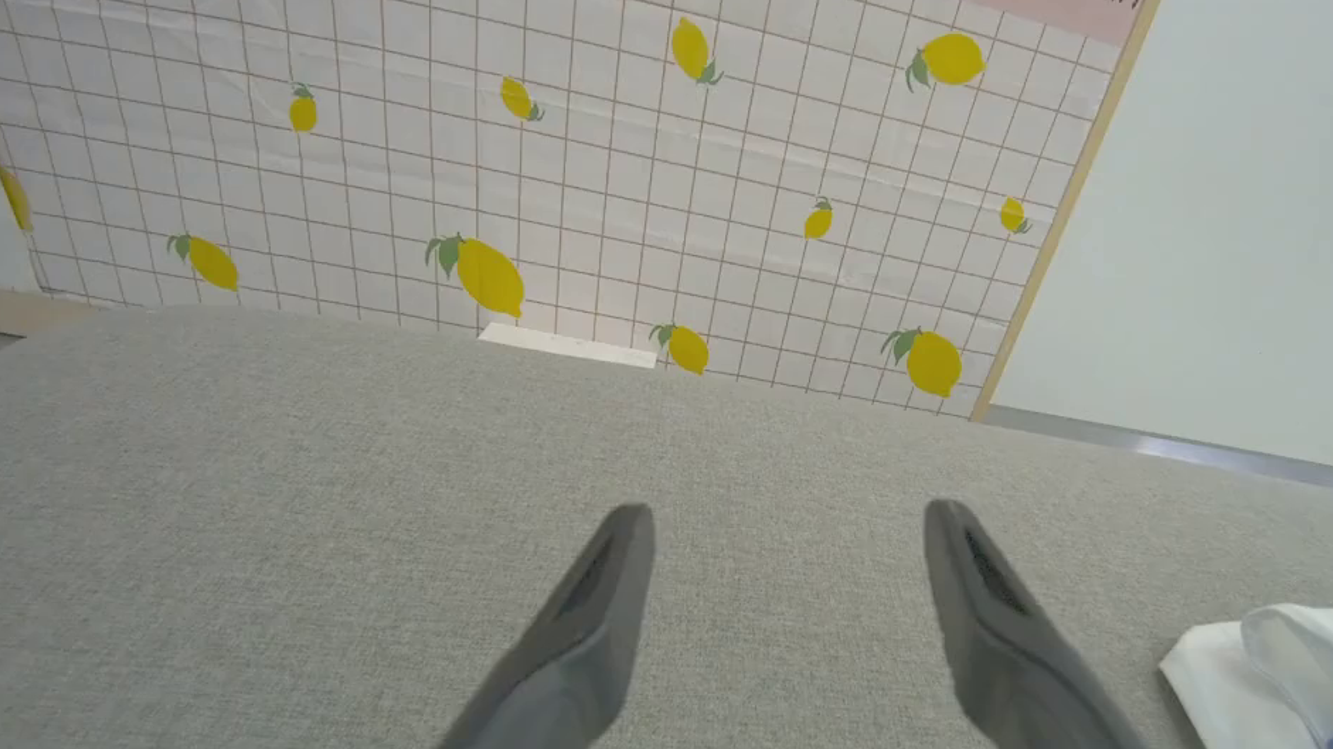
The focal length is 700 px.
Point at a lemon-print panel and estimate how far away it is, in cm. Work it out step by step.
Location: (565, 177)
Endpoints: (19, 182), (1057, 206)
Span in the image = sqrt((1057 - 19)^2 + (206 - 182)^2) = 1038 px
Physical span: about 124.8 cm
Distance = focal length * physical span / span in the image = 700 * 124.8 / 1038 = 84.2 cm
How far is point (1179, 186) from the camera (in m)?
0.980
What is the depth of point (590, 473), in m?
0.305
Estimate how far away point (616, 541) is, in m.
0.100
